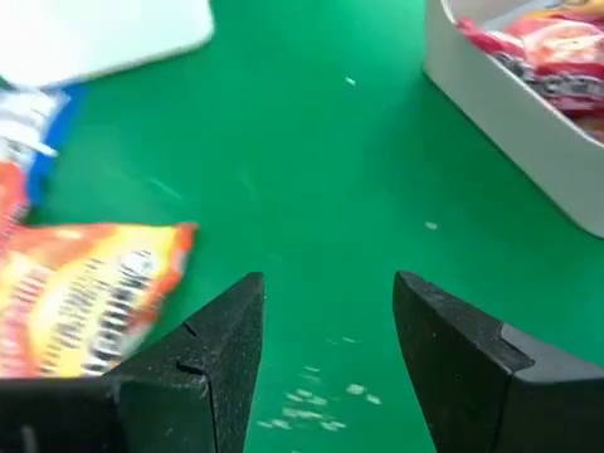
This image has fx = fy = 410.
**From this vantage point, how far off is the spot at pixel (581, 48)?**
207mm

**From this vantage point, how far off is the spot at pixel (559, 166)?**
212mm

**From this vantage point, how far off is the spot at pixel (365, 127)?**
279mm

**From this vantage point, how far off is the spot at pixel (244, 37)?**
342mm

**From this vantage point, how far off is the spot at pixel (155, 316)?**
232mm

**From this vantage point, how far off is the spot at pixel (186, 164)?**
285mm

